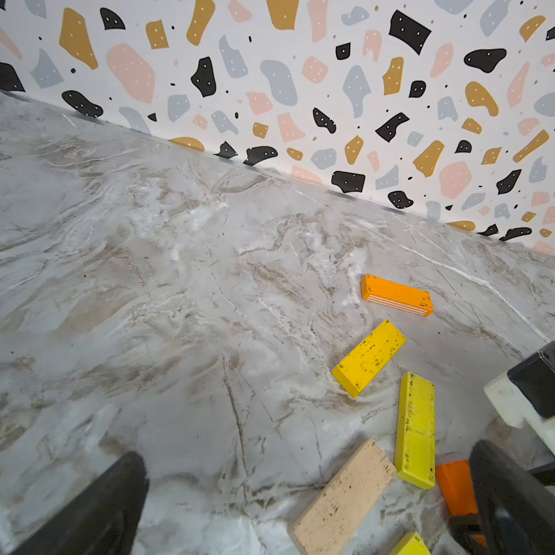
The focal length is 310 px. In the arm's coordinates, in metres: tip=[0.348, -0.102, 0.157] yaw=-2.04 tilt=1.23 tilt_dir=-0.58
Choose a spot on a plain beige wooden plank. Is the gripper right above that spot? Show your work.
Plain beige wooden plank: at (324, 528)
Where the gripper would land: (225, 533)
Offset right in the image ~ 0.063 m
Offset up in the image ~ 0.003 m
Image right, in the arm's axes = (cos(yaw), sin(yaw)) = (cos(-2.04), sin(-2.04)) = (-0.452, -0.892)
Image up, in the arm's axes = (-sin(yaw), cos(yaw)) = (0.892, -0.452)
Move = offset right * image right + offset up * image up = 0.063 * (-0.452, -0.892) + 0.003 * (0.892, -0.452) = (-0.026, -0.058) m
Target = tip + move = (0.348, -0.102) + (-0.026, -0.058) = (0.322, -0.160) m
Length of the move = sqrt((-0.026)**2 + (-0.058)**2) = 0.064 m
Lined up (within 0.02 m)? 0.064 >= 0.02, so no
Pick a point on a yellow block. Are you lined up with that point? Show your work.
Yellow block: at (371, 355)
Where the gripper would land: (225, 533)
Offset right in the image ~ 0.116 m
Offset up in the image ~ 0.132 m
Image right, in the arm's axes = (cos(yaw), sin(yaw)) = (cos(-2.04), sin(-2.04)) = (-0.452, -0.892)
Image up, in the arm's axes = (-sin(yaw), cos(yaw)) = (0.892, -0.452)
Move = offset right * image right + offset up * image up = 0.116 * (-0.452, -0.892) + 0.132 * (0.892, -0.452) = (0.065, -0.163) m
Target = tip + move = (0.348, -0.102) + (0.065, -0.163) = (0.413, -0.265) m
Length of the move = sqrt(0.065**2 + (-0.163)**2) = 0.175 m
Lined up (within 0.02 m)? 0.175 >= 0.02, so no
